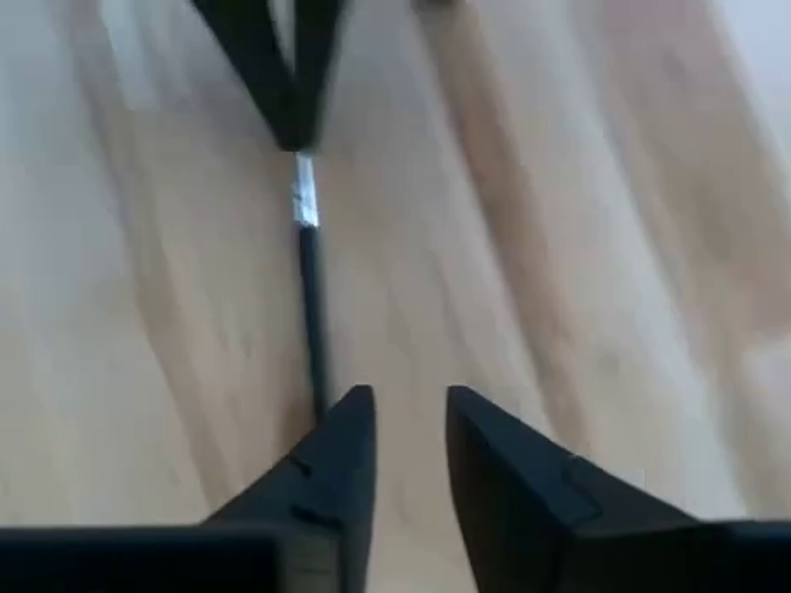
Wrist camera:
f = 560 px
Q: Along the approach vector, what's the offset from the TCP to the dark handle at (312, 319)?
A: 4 cm
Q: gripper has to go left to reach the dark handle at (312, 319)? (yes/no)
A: yes
